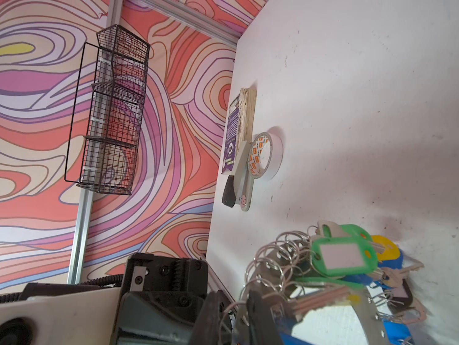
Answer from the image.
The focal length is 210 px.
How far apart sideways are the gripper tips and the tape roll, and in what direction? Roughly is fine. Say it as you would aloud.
Right by seven centimetres.

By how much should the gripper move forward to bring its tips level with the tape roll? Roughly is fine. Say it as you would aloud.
Thirty-three centimetres.

